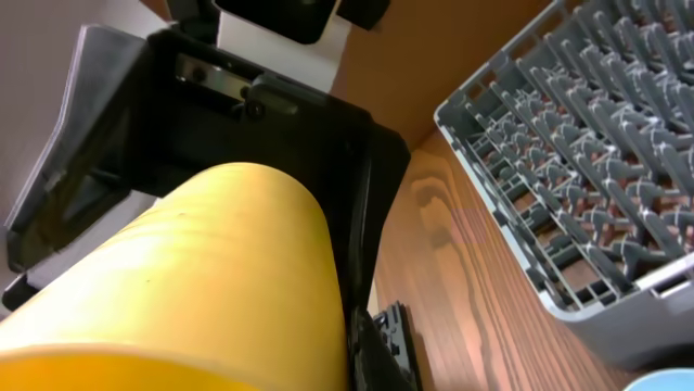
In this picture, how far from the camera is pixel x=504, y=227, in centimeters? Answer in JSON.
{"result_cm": 40.9}
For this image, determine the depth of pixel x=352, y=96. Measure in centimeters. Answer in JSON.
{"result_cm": 82.5}
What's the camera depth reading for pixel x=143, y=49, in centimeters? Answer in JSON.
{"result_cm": 12.2}
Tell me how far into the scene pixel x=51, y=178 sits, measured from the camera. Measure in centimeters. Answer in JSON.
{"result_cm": 8.7}
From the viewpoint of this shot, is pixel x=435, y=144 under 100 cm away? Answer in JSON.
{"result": true}
